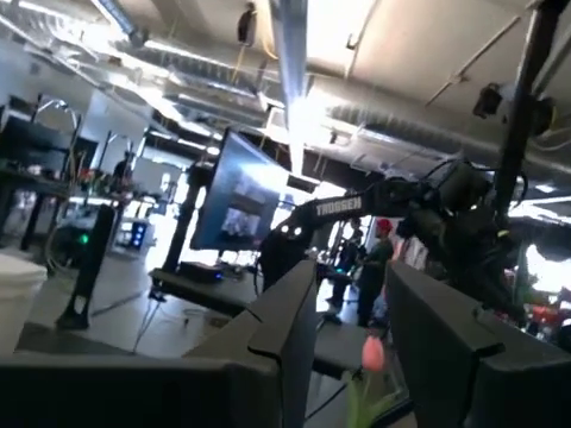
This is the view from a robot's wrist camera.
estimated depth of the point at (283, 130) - 5.19 m
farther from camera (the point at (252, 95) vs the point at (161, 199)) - the point at (161, 199)
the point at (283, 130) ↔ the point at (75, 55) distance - 2.73 m
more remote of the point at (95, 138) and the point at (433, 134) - the point at (95, 138)
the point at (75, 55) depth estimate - 5.00 m
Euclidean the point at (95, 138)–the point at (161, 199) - 1.12 m
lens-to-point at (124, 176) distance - 5.13 m
